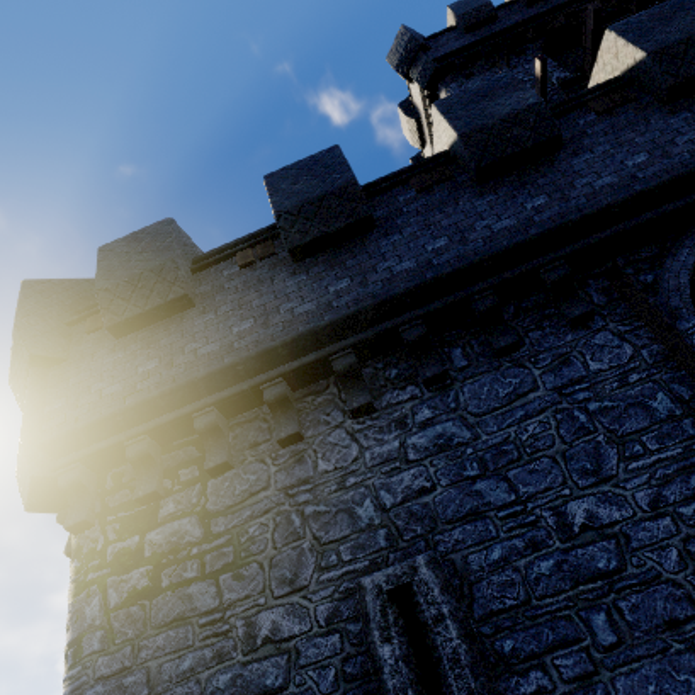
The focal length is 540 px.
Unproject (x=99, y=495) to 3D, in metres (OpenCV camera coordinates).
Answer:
(-3.38, 2.06, 7.47)

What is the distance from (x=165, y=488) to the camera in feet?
23.6

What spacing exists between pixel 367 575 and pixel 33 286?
7612 mm

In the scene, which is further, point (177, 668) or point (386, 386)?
point (386, 386)

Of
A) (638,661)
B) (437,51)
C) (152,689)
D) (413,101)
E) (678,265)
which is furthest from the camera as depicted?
(413,101)

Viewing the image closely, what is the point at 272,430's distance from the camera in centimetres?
726

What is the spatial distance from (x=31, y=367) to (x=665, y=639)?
9.05m

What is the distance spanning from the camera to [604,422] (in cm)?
585

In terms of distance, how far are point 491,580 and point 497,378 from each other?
2533 mm

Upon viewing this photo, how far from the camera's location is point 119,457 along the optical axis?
7626 mm

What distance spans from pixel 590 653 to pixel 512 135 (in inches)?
276

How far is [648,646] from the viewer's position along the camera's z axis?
14.2ft

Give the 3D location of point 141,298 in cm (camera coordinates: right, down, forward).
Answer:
(-308, -68, 863)

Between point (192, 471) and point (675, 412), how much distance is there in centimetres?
593

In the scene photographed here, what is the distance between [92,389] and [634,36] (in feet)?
31.9

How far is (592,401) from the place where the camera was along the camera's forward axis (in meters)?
6.06

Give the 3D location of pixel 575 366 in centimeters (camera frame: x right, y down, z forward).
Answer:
(277, 25, 644)

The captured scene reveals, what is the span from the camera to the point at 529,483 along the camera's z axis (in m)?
5.65

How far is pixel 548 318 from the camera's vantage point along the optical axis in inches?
277

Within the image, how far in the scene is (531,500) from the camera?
18.1 ft

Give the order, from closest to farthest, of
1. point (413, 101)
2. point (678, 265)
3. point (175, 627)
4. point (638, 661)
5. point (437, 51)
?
point (638, 661) → point (175, 627) → point (678, 265) → point (437, 51) → point (413, 101)

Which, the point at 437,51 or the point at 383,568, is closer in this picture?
the point at 383,568
